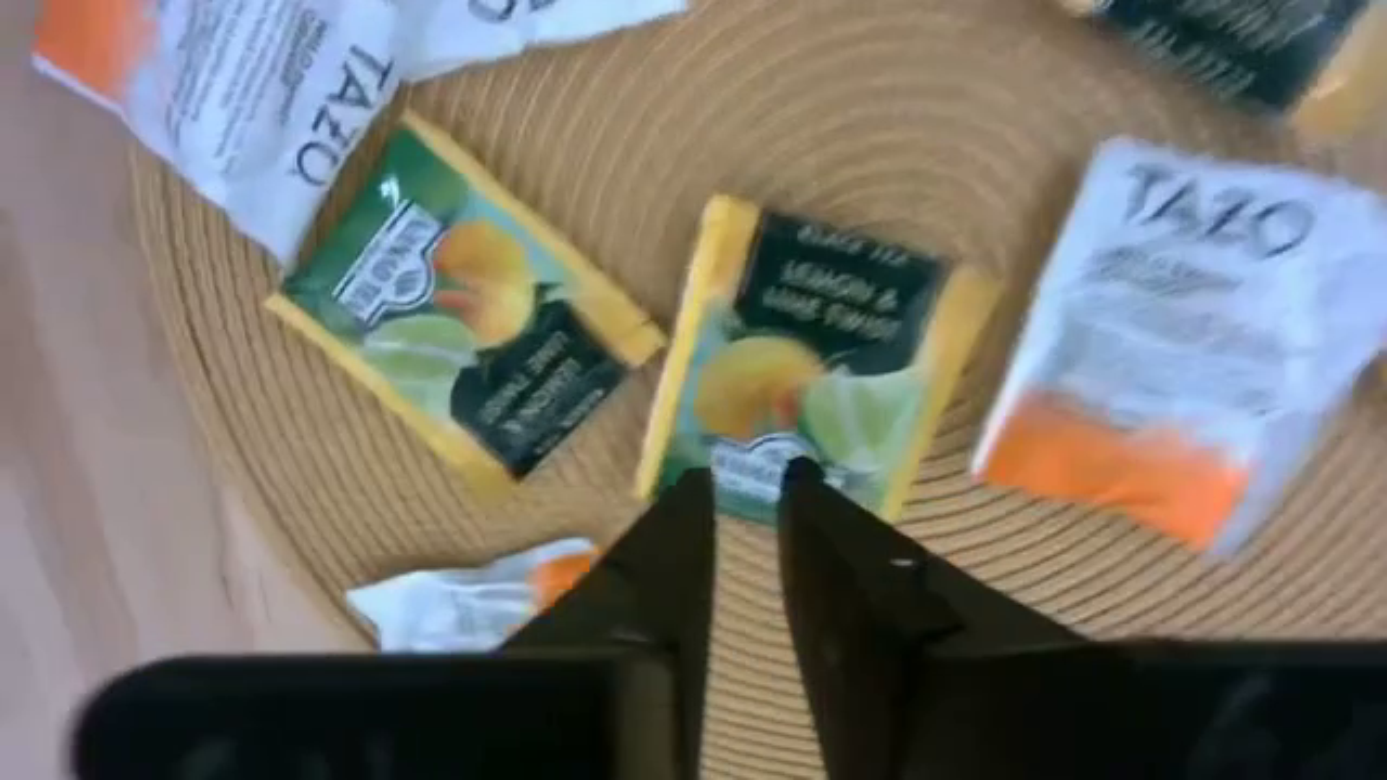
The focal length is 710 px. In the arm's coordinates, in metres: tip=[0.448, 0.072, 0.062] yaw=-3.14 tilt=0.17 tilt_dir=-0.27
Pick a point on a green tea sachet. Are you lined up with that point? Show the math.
Green tea sachet: at (831, 321)
Spot straight below the gripper: (780, 384)
Offset right in the picture ≈ 0.011 m
Offset up in the picture ≈ 0.016 m
Picture right, in the arm's axes = (cos(yaw), sin(yaw)) = (cos(-3.14), sin(-3.14)) = (-1.000, -0.002)
Picture up, in the arm's axes = (-sin(yaw), cos(yaw)) = (0.002, -1.000)
Move = offset right × picture right + offset up × picture up = 0.011 × (-1.000, -0.002) + 0.016 × (0.002, -1.000) = (-0.011, -0.016) m
Target = tip + move = (0.448, 0.072) + (-0.011, -0.016) = (0.437, 0.056) m
Length of the move = √((-0.011)² + (-0.016)²) = 0.019 m
Lined up (within 0.02 m)? 0.019 < 0.02, so yes
